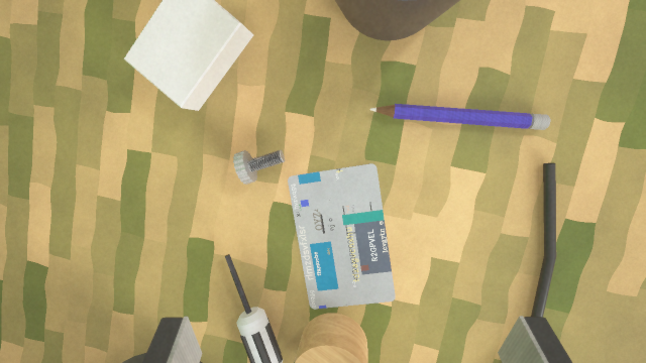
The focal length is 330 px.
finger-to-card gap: 98 millimetres
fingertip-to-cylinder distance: 86 millimetres
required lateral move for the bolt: left
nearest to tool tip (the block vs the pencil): the pencil
